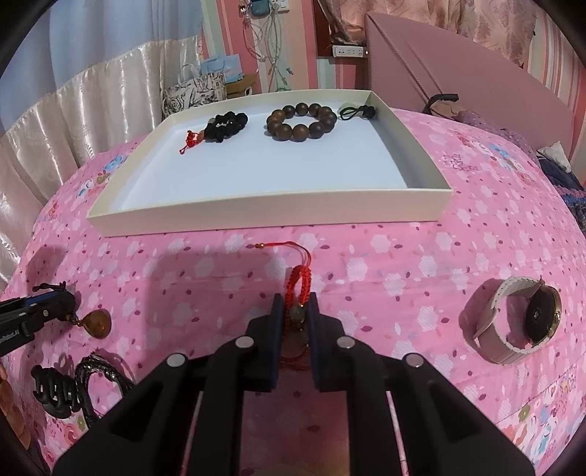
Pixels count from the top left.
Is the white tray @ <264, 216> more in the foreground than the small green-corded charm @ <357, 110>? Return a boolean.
True

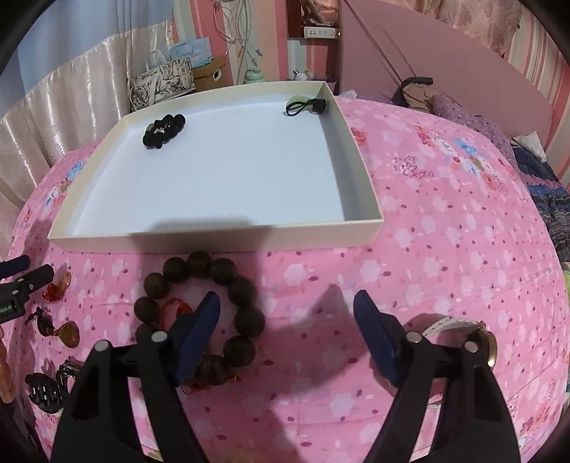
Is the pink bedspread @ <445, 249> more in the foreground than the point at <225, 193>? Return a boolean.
True

